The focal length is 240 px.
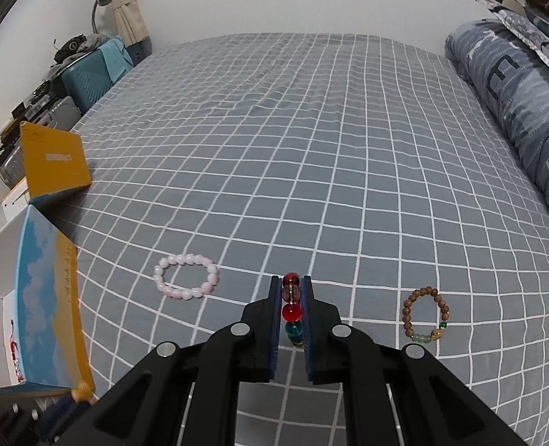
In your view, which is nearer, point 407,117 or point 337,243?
point 337,243

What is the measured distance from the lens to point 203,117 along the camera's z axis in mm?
488

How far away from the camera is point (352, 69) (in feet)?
1.898

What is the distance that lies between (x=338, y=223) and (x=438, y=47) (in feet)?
3.214

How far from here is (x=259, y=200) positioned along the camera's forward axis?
0.316 metres

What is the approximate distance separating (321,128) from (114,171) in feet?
1.391

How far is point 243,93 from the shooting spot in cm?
53.8

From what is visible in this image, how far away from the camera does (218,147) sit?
40.3 centimetres

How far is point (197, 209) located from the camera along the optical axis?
0.318 meters

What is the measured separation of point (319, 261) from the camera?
0.829 feet

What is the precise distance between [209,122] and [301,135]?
20.7 cm

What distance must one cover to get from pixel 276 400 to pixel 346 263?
160 millimetres

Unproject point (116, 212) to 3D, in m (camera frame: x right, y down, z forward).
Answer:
(-0.260, -0.017, 0.327)

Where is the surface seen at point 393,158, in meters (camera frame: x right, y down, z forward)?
(0.198, -0.109, 0.355)

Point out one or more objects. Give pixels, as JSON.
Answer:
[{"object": "pink bracelet", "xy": [187, 277]}, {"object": "wooden bracelet", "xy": [426, 316]}, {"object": "multicolour bracelet", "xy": [292, 312]}]

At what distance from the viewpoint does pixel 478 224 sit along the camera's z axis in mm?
252

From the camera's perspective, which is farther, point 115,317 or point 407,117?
point 407,117
